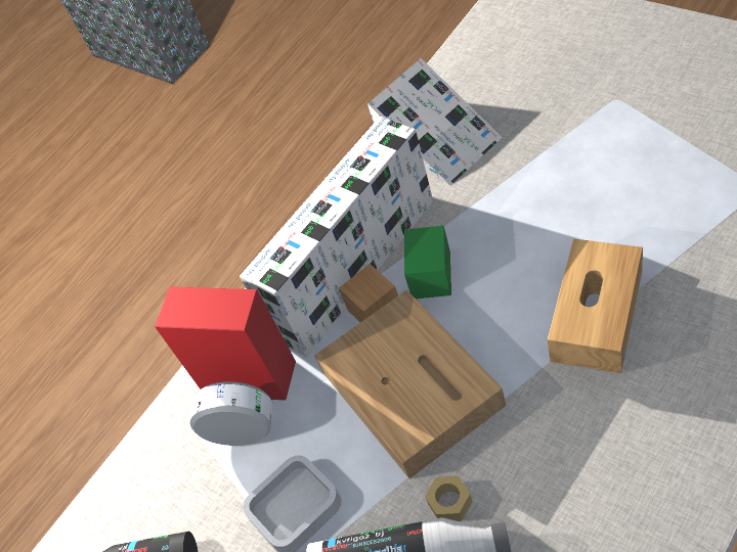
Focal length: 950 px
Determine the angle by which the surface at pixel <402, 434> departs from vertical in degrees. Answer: 90
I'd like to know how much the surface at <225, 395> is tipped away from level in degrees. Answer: 11
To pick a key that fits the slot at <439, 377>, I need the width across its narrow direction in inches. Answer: 0.5
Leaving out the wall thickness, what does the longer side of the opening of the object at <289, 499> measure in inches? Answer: 2.8
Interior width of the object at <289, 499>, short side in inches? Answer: 2.3
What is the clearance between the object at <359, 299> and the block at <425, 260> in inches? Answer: 0.6
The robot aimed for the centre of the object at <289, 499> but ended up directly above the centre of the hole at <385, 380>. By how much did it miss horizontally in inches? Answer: 6.1
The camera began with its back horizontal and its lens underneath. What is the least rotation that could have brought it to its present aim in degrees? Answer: 38
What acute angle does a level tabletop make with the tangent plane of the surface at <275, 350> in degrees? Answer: 90
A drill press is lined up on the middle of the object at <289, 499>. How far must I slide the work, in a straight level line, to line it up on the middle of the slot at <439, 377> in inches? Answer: 7.7
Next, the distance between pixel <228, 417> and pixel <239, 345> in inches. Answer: 3.0
